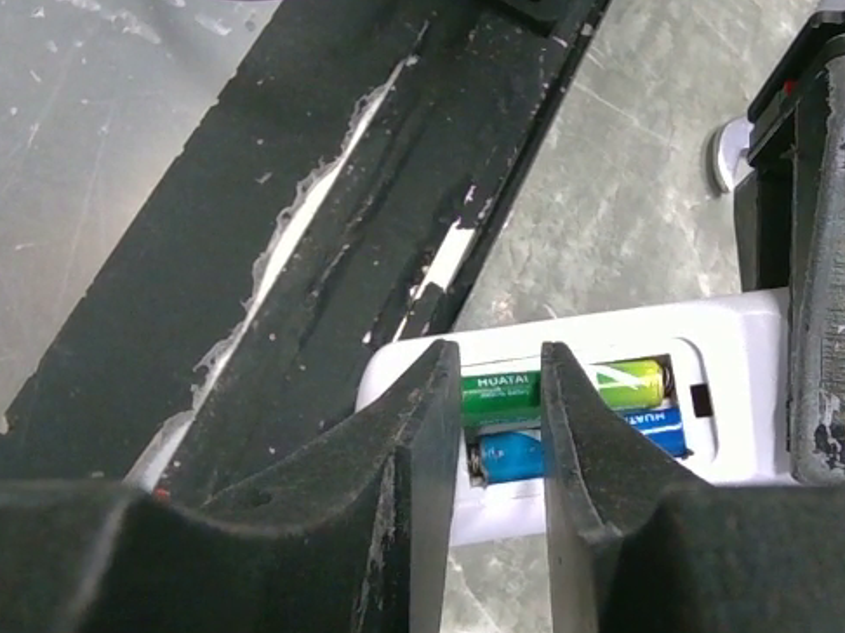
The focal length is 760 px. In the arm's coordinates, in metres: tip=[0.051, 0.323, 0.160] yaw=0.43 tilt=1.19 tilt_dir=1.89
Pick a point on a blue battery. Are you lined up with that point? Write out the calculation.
Blue battery: at (505, 451)
Spot straight below the gripper: (493, 363)
Offset right in the image ~ 0.004 m
Offset up in the image ~ -0.017 m
Image right, in the arm's axes = (cos(yaw), sin(yaw)) = (cos(0.43), sin(0.43)) = (0.909, 0.417)
Image up, in the arm's axes = (-sin(yaw), cos(yaw)) = (-0.417, 0.909)
Move = offset right * image right + offset up * image up = 0.004 * (0.909, 0.417) + (-0.017) * (-0.417, 0.909) = (0.011, -0.014) m
Target = tip + move = (0.051, 0.323) + (0.011, -0.014) = (0.062, 0.309) m
Distance to move = sqrt(0.011**2 + (-0.014)**2) = 0.018 m
Lined up (within 0.02 m)? 0.018 < 0.02, so yes
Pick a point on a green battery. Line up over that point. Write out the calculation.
Green battery: at (633, 383)
Spot straight below the gripper: (493, 363)
Offset right in the image ~ 0.028 m
Offset up in the image ~ -0.003 m
Image right, in the arm's axes = (cos(yaw), sin(yaw)) = (cos(0.43), sin(0.43)) = (0.909, 0.417)
Image up, in the arm's axes = (-sin(yaw), cos(yaw)) = (-0.417, 0.909)
Move = offset right * image right + offset up * image up = 0.028 * (0.909, 0.417) + (-0.003) * (-0.417, 0.909) = (0.027, 0.009) m
Target = tip + move = (0.051, 0.323) + (0.027, 0.009) = (0.078, 0.332) m
Distance to move = sqrt(0.027**2 + 0.009**2) = 0.028 m
Lined up before the move (within 0.02 m)? 0.028 >= 0.02, so no
